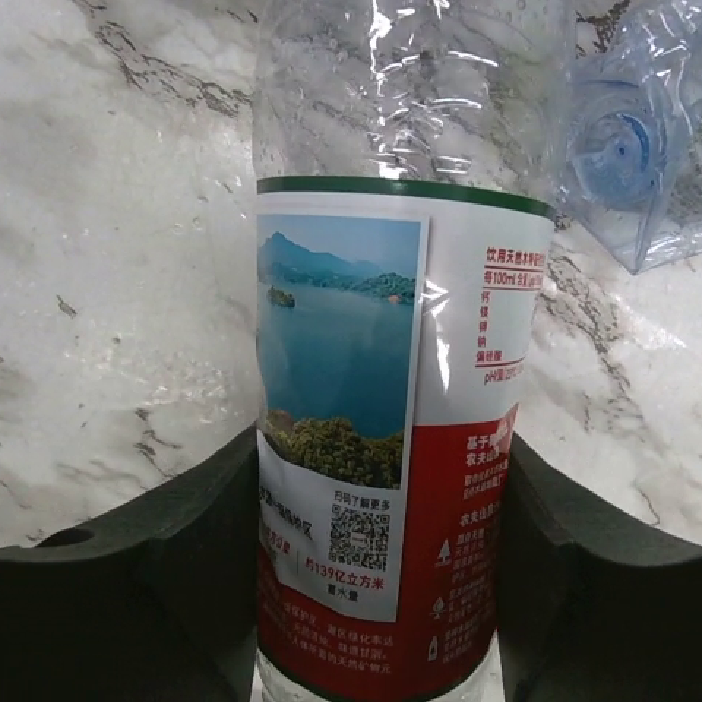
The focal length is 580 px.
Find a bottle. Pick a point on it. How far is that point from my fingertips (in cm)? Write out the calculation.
Where the fingertips would meet: at (380, 430), depth ~ 14.9 cm
Bottle: at (410, 116), depth ~ 14.8 cm
Forward = object depth - fingertip depth = 14.8 - 14.9 = -0.1 cm
Right of the fingertips ~ 0.8 cm
Down from the fingertips ~ -8.1 cm
Straight-line distance = sqrt(forward**2 + right**2 + down**2) = sqrt((-0.1)**2 + 0.8**2 + (-8.1)**2) = 8.1 cm
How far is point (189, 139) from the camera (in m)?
0.142
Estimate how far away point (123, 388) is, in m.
0.152
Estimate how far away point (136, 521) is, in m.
0.081
